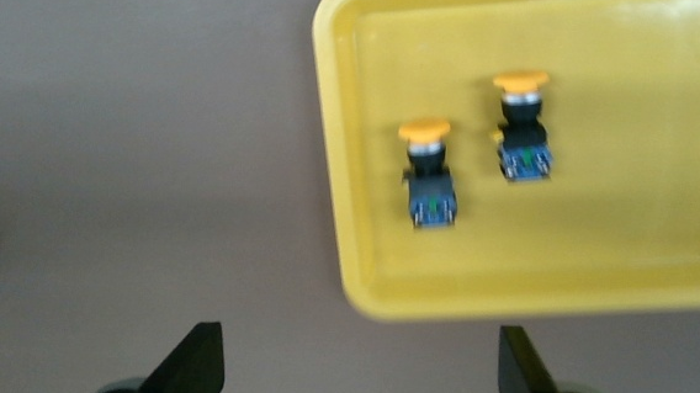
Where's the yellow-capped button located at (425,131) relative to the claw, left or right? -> right
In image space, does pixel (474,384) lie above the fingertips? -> no
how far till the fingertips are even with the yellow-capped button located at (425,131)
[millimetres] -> ~195 millimetres
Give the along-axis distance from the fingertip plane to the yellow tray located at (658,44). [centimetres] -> ~19.9 centimetres
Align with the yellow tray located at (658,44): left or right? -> right
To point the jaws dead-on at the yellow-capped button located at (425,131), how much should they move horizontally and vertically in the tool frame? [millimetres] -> right by 33 millimetres; up by 61 millimetres
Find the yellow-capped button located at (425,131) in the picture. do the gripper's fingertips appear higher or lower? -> lower
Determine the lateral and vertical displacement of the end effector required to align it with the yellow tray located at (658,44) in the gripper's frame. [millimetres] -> right by 205 millimetres; up by 125 millimetres
